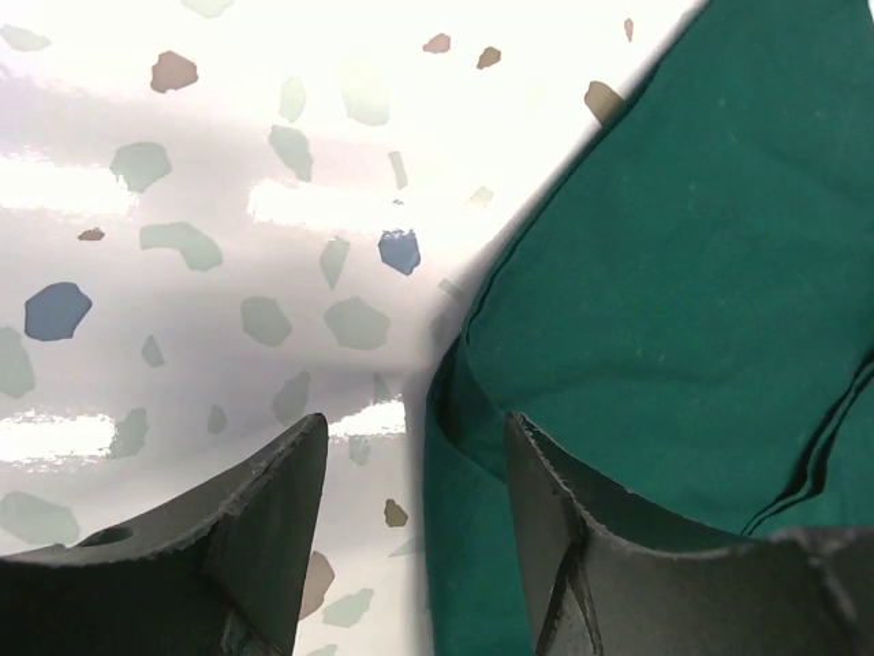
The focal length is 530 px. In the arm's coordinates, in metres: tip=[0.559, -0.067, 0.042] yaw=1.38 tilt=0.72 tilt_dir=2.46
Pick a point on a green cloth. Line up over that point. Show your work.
Green cloth: pixel (675, 317)
Where the gripper would land: (392, 396)
Gap right in the picture ≈ 0.114 m
Gap up in the picture ≈ 0.019 m
Picture right, in the arm's axes = (cos(yaw), sin(yaw)) = (cos(1.38), sin(1.38)) = (0.190, 0.982)
Picture up, in the arm's axes = (-sin(yaw), cos(yaw)) = (-0.982, 0.190)
Move = gap right · picture right + gap up · picture up = 0.114 · (0.190, 0.982) + 0.019 · (-0.982, 0.190) = (0.003, 0.116) m
Goal = tip + move = (0.559, -0.067) + (0.003, 0.116) = (0.562, 0.049) m
Distance to move = √(0.003² + 0.116²) = 0.116 m
Lined up already (within 0.02 m)? 0.116 ≥ 0.02, so no
